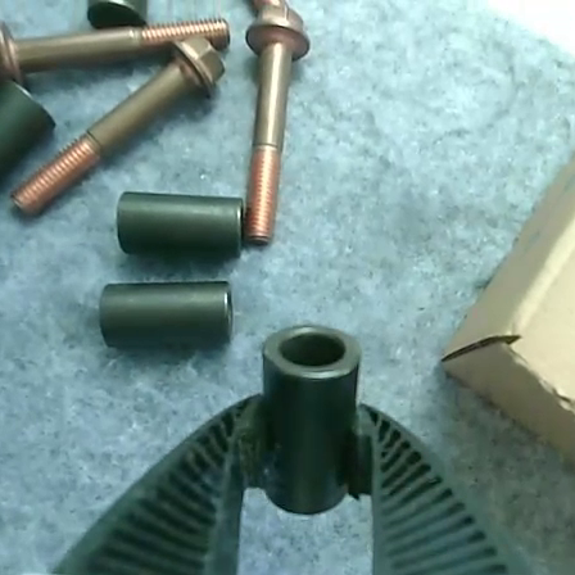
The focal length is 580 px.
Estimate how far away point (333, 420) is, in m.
0.112
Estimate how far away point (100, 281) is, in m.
0.172
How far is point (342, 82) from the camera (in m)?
0.197
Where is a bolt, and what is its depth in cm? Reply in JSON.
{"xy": [197, 67], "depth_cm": 17.5}
